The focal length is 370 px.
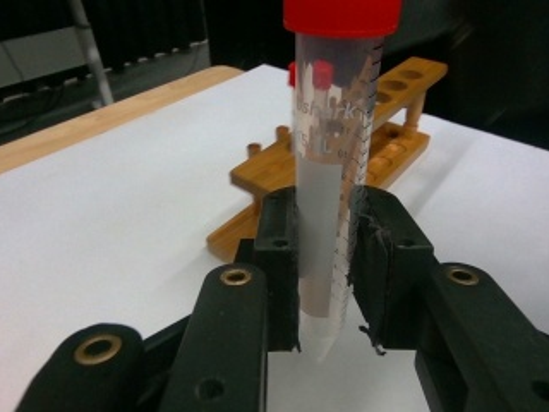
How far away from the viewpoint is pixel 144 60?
88.46 inches

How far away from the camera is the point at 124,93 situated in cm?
192.8

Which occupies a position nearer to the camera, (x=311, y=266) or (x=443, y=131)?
(x=311, y=266)

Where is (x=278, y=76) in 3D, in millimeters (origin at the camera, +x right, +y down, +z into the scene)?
(7, -183, 525)

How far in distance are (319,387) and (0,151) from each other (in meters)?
0.42

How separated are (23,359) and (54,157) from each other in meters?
0.22

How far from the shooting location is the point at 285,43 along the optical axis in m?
1.22

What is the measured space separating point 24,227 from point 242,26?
120.5 cm

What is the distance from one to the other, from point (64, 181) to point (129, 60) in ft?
6.90

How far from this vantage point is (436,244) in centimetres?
27.6

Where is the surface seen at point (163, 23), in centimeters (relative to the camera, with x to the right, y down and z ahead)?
(-65.7, -109.1, 223.5)

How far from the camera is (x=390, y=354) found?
0.691ft

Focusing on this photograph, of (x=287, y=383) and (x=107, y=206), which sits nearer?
(x=287, y=383)

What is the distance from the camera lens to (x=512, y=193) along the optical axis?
0.32 m

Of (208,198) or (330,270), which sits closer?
(330,270)

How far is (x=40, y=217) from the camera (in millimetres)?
305

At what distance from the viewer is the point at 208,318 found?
6.1cm

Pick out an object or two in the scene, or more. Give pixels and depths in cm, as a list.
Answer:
- tube [331, 172]: 6.9 cm
- white worktop [57, 258]: 27.0 cm
